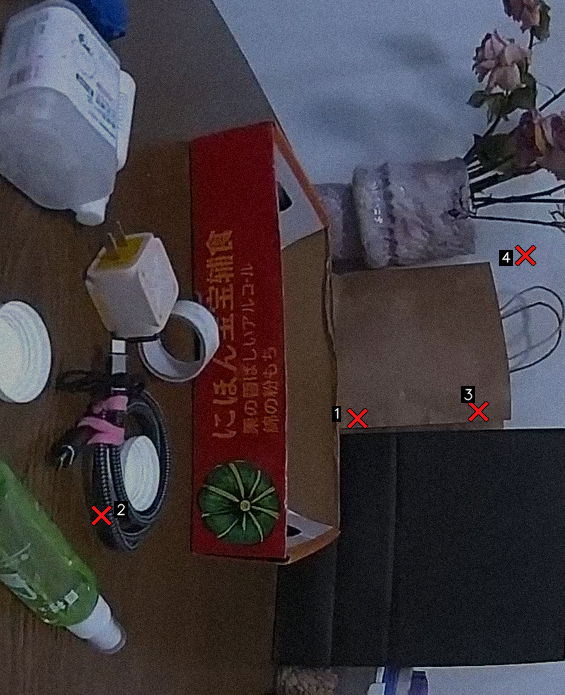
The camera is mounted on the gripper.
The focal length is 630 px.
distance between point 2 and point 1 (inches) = 18.3
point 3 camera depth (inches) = 28.1
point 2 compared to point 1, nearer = point 2
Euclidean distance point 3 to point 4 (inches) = 9.2
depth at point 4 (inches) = 31.5
